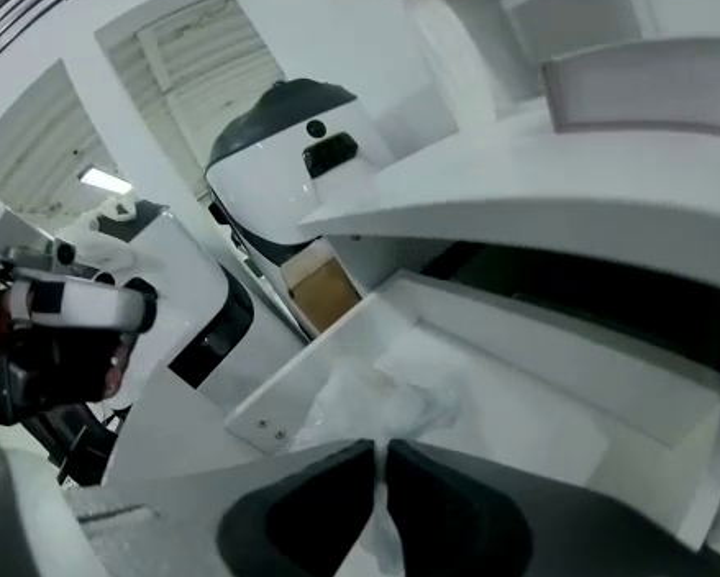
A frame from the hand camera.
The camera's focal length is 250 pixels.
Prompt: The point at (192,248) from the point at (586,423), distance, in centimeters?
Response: 86.7

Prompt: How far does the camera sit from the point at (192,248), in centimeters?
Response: 64.7

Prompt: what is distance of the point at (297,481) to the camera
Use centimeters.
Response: 6.4

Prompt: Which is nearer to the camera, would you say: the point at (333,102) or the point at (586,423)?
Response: point at (586,423)

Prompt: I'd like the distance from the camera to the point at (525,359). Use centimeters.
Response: 19.4

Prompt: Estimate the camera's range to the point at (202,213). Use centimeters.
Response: 116.1

